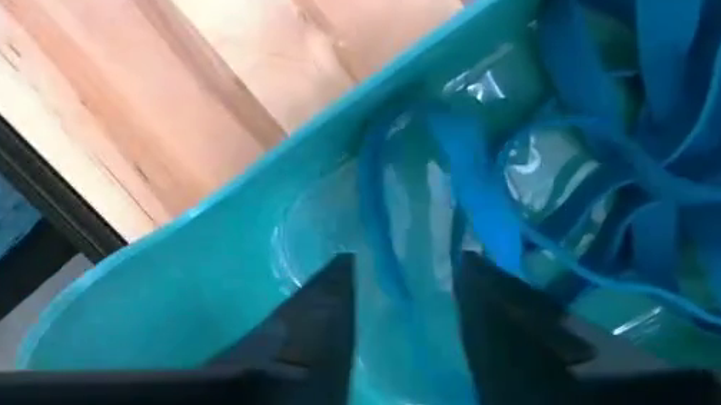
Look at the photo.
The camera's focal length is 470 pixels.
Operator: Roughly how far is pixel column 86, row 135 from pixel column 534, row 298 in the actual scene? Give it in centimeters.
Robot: Roughly 20.2 cm in a straight line.
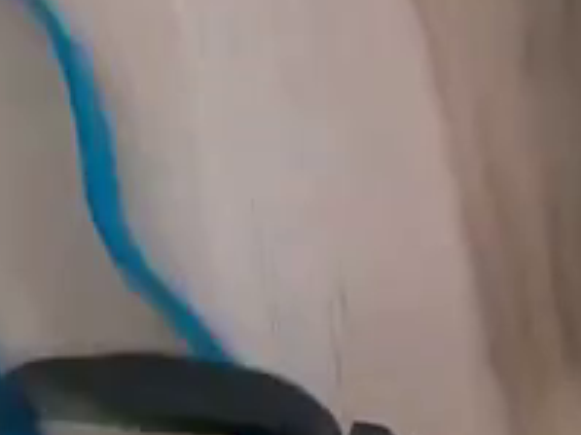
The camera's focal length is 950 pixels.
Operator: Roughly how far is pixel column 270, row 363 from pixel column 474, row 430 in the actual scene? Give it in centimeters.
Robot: Roughly 3.0 cm in a straight line.
